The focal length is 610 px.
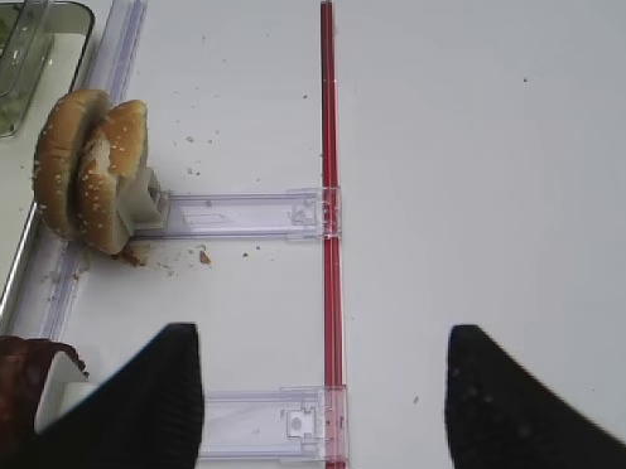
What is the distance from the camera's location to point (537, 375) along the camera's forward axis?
13.55 inches

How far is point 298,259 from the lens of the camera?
38.8cm

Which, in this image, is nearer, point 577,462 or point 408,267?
point 577,462

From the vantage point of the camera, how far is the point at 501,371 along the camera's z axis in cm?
9.7

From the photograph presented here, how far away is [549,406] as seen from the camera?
0.287ft

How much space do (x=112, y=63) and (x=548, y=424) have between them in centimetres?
47.7

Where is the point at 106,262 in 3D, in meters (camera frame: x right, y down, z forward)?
(-0.129, 0.017, 0.391)

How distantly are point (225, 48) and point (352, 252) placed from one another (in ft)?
0.72

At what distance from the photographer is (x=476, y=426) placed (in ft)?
0.33

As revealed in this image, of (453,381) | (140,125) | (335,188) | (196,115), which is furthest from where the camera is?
(196,115)

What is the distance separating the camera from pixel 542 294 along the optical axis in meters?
0.37

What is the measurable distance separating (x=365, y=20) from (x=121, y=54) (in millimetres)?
203

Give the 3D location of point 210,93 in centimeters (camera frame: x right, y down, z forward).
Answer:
(-7.9, -10.8, 47.1)

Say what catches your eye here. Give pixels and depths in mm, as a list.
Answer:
- patties [6, 391]: 283 mm

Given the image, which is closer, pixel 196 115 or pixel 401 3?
pixel 196 115

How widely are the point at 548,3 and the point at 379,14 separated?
0.15 m

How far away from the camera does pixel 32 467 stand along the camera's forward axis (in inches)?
2.92

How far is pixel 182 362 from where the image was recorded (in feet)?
0.35
